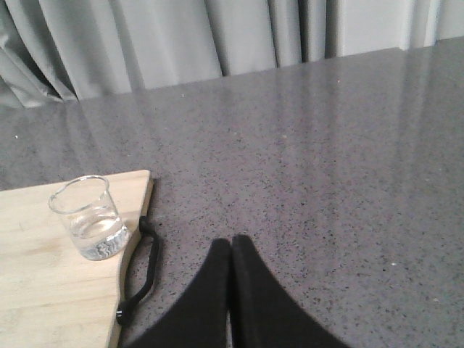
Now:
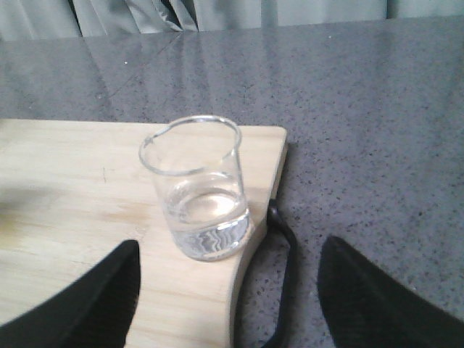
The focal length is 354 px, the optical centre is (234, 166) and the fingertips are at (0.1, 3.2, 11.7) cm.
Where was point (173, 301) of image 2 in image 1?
[85, 284]
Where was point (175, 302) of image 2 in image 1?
[86, 284]
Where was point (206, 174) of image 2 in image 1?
[92, 209]
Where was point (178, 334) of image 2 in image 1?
[90, 298]
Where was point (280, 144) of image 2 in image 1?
[146, 181]
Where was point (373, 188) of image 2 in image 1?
[204, 197]
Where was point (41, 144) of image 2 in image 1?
out of view
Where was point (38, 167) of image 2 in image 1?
out of view
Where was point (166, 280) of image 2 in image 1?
[79, 275]
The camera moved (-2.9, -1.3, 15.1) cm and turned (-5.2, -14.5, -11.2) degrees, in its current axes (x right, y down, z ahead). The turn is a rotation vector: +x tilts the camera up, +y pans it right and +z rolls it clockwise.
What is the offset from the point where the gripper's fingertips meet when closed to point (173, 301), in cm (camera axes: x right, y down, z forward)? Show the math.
Match in image 1: (85, 284)
Lens distortion: small
Corrected for the turn = (85, 284) rotated by (5.2, 14.5, 11.2) degrees = (169, 222)
Shift in y = 222 − 301 = -79 px
Pixels from centre = 222 − 166 = 56 px
Depth = (focal length × move down − pixels from centre × move ahead) / shift = (354 × (-1.3) − 56 × 15.1) / (-79) = (-460.2 − 845.6) / (-79) = -1305.8 / (-79) = 16.5 cm
Right of the camera = (x − centre x) × depth / focal length = (173 − 234) × 16.5 / 354 = -2.8 cm
Down from the camera = (y − centre y) × depth / focal length = (301 − 166) × 16.5 / 354 = 6.3 cm
Offset = (right, down, depth) − fingertips = (-2.8, 6.3, 16.5) − (0.1, 3.2, 11.7) = (-2.9, 3.1, 4.8) cm
Between the fingers? no
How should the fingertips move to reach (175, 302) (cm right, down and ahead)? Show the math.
Match in image 1: (86, 284)
Lens distortion: small
Corrected for the turn = (86, 284) rotated by (5.2, 14.5, 11.2) degrees = (170, 223)
Shift in y = 223 − 302 = -79 px
Pixels from centre = 223 − 166 = 57 px
Depth = (focal length × move down − pixels from centre × move ahead) / shift = (354 × (-1.3) − 57 × 15.1) / (-79) = (-460.2 − 860.7) / (-79) = -1320.9 / (-79) = 16.7 cm
Right of the camera = (x − centre x) × depth / focal length = (175 − 234) × 16.7 / 354 = -2.8 cm
Down from the camera = (y − centre y) × depth / focal length = (302 − 166) × 16.7 / 354 = 6.4 cm
Offset = (right, down, depth) − fingertips = (-2.8, 6.4, 16.7) − (0.1, 3.2, 11.7) = (-2.9, 3.2, 5.0) cm
Between the fingers? no
